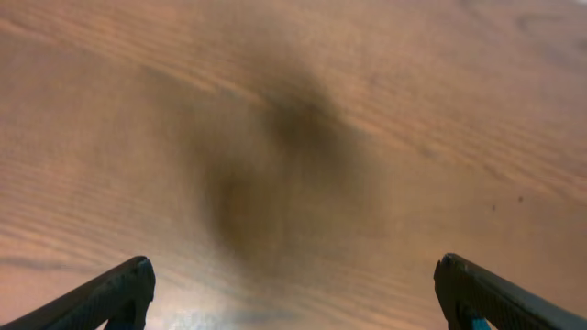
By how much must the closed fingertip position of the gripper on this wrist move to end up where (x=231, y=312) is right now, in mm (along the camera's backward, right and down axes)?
(-148, -51, 87)

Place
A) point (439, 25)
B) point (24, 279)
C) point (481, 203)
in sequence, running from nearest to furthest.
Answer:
point (24, 279) < point (481, 203) < point (439, 25)

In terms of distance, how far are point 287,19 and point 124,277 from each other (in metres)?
0.330

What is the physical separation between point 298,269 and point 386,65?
0.250 meters

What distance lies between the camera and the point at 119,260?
239mm

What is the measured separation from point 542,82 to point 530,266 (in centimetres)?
24.4

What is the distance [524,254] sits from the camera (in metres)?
0.312

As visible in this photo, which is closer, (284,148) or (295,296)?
(295,296)

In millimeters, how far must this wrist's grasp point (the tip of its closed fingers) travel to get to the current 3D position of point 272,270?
175

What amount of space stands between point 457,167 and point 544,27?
11.20 inches

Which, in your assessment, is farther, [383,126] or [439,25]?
[439,25]

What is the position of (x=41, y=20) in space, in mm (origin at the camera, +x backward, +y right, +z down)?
(-285, -245, -140)

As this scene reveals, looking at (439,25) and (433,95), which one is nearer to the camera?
(433,95)

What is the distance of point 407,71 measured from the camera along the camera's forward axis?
353 mm

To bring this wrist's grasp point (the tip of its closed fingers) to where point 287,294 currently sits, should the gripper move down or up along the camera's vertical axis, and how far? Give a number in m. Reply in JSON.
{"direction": "down", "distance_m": 0.077}

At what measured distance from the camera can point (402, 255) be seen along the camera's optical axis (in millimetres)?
286

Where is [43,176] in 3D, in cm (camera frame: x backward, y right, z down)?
(-24.6, -21.0, 0.9)

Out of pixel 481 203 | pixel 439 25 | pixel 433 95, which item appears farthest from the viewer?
pixel 439 25

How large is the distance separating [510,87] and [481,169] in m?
0.131

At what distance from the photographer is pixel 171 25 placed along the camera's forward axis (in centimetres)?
31.1

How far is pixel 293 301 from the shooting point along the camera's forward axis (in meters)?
0.255

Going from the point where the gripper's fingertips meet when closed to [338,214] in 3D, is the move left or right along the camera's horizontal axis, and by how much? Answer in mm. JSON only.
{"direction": "right", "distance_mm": 43}

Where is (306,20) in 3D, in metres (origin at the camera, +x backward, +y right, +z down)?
(-0.346, 0.014, -0.169)

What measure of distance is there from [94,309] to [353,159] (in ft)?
0.864

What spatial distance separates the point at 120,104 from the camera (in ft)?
0.905

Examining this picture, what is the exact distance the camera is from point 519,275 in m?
0.304

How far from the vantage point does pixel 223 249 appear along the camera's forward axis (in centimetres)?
25.6
